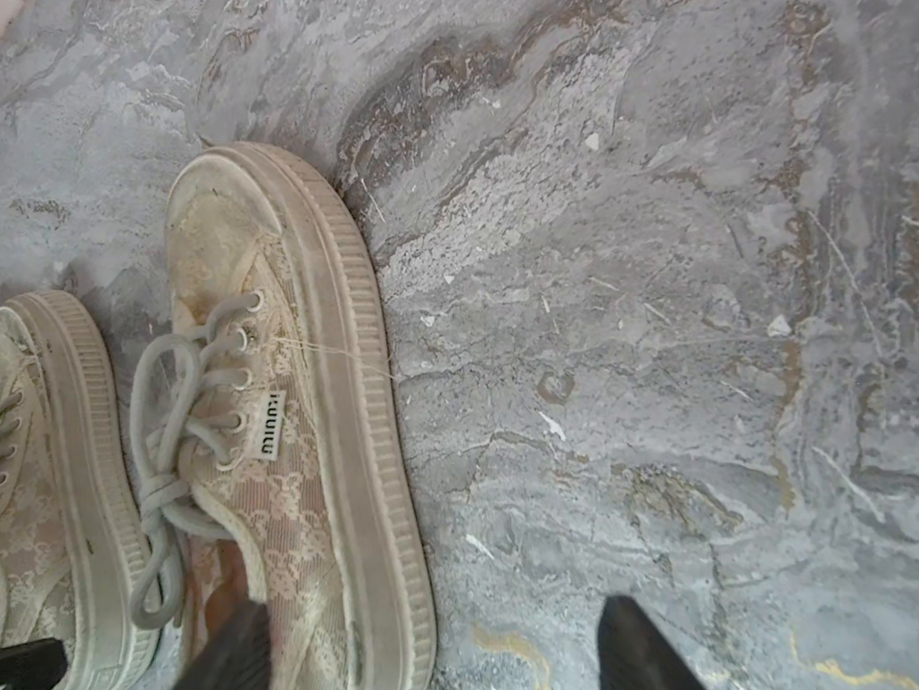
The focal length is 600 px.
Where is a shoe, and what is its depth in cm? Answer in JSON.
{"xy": [268, 459], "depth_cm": 22.5}
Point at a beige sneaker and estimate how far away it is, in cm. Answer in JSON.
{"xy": [29, 518], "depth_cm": 33.5}
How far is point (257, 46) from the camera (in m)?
0.351
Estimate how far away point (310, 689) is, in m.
0.208
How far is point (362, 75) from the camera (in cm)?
29.9
